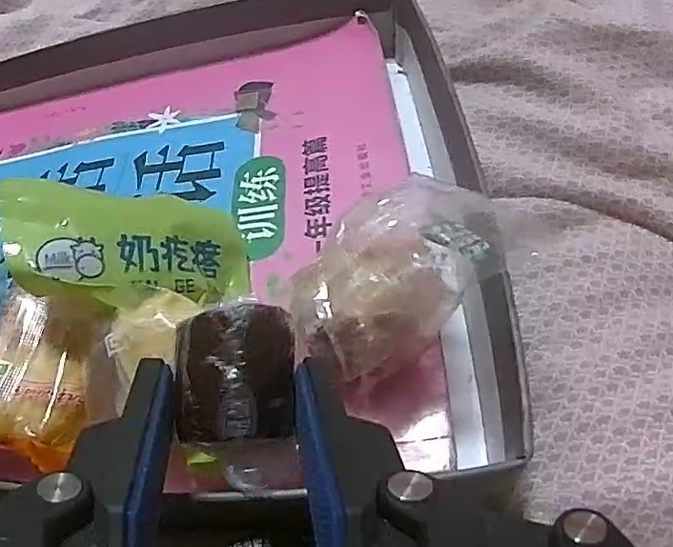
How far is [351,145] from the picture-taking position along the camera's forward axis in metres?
0.219

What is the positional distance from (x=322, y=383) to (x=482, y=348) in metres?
0.059

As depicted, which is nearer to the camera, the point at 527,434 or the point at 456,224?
the point at 527,434

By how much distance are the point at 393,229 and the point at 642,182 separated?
0.361 feet

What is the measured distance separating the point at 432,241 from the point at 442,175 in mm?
62

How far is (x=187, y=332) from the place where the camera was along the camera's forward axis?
0.372 feet

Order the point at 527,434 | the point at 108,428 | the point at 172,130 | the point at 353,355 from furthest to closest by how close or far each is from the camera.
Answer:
the point at 172,130
the point at 353,355
the point at 527,434
the point at 108,428

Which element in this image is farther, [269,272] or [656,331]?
[269,272]

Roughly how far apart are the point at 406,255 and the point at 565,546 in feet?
0.262

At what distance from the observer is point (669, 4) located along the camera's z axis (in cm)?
21.7

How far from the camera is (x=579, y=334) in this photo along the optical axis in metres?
0.160

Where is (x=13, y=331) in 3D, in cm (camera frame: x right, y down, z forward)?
(-9.4, 1.9, 15.3)

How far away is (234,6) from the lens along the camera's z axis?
0.259m

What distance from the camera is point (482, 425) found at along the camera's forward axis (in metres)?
0.141

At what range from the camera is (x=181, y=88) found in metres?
0.265

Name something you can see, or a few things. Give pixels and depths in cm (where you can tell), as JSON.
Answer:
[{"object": "dark round cake", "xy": [234, 383], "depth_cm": 10.7}, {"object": "green milk-candy bag", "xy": [128, 262], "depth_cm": 14.7}, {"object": "bed", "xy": [672, 150], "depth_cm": 18.6}, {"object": "clear-wrapped pastry", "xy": [387, 282]}]

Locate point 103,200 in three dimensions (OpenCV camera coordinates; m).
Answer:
(-0.062, -0.019, 0.147)

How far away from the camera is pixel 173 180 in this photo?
0.733 ft
